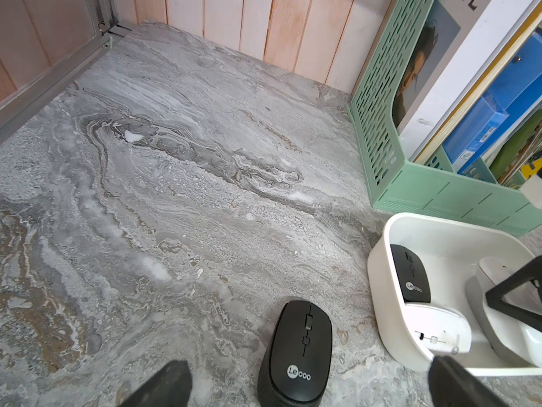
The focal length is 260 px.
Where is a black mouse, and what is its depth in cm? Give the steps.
Location: (297, 360)
Edges: (265, 354), (328, 371)
Span in pixels = √((328 − 265)² + (371 − 354)²) = 65 px
Real span ≈ 5.6 cm
Depth = focal length × real span ÷ span in pixels = 260 × 5.6 ÷ 65 = 22.4 cm
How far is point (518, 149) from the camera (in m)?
0.376
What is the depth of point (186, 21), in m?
0.475
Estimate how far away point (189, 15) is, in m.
0.468
